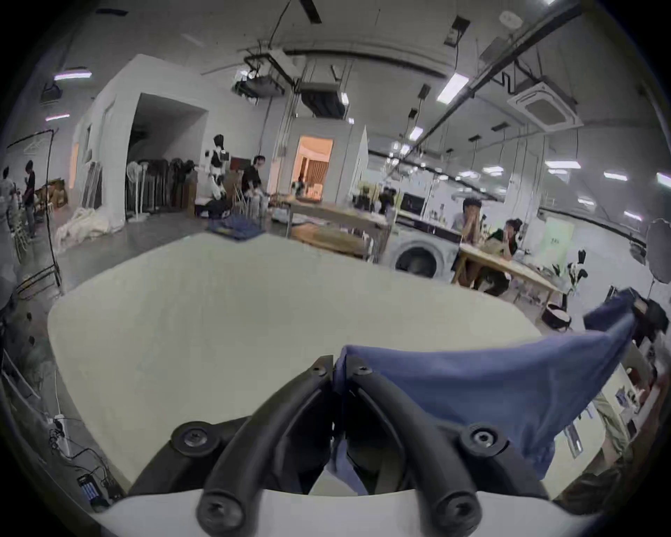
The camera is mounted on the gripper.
- What distance is there between the spot at x=308, y=208 and the spot at x=406, y=249? (in meters) No need to be exact.
- Straight line: 0.8 m.
- Let me know the depth of the spot at x=496, y=290. (in meters) No need to be exact.
- Approximately 2.1 m.
- Estimate the real-world distance between the spot at x=200, y=185 and the spot at x=361, y=309. (in meters) No need to be exact.
- Roughly 5.0 m in a straight line.
- The spot at x=402, y=187 vs the spot at x=361, y=309: is the first one farther from the camera?
- yes
- From the camera, how far is the spot at x=464, y=155? (in meters) No need to be exact.
- 6.6 m.
- distance from camera to the spot at x=308, y=208? (in meters) No need to be exact.
- Close to 1.5 m.
- Is it the case that the spot at x=200, y=185 is closer to the camera than the spot at x=406, y=249?
- no
